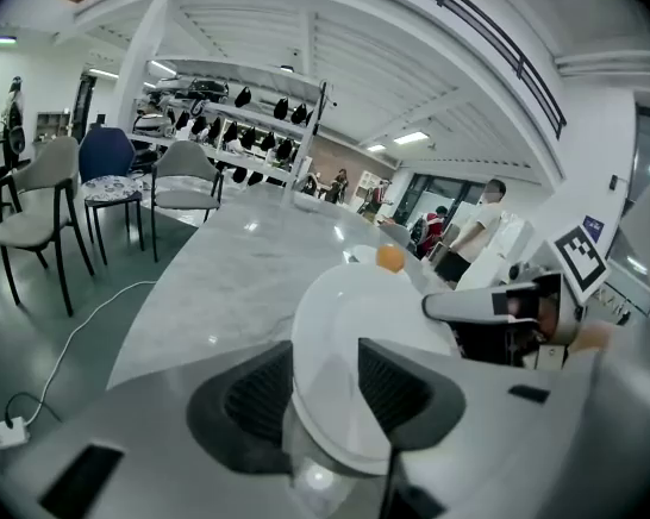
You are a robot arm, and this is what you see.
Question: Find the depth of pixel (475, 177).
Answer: The range from the camera to pixel (475, 177) is 311.7 centimetres.

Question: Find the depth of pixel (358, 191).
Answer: The range from the camera to pixel (358, 191) is 530.7 centimetres.

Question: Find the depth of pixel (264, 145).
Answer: The range from the camera to pixel (264, 145) is 178.0 centimetres.

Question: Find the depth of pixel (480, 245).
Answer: The range from the camera to pixel (480, 245) is 157.4 centimetres.

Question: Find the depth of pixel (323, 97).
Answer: The range from the camera to pixel (323, 97) is 113.7 centimetres.

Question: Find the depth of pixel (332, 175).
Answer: The range from the camera to pixel (332, 175) is 533.7 centimetres.

